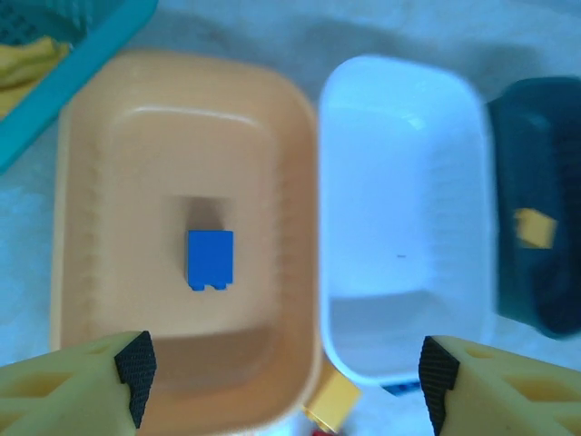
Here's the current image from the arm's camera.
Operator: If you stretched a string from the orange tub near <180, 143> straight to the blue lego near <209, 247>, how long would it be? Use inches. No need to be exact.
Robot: They're about 4 in apart.
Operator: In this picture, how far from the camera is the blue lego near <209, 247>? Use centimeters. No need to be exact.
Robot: Roughly 25 cm.
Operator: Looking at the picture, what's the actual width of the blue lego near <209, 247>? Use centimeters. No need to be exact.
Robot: Roughly 3 cm.
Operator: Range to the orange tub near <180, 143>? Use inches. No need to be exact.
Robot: 11 in, roughly.
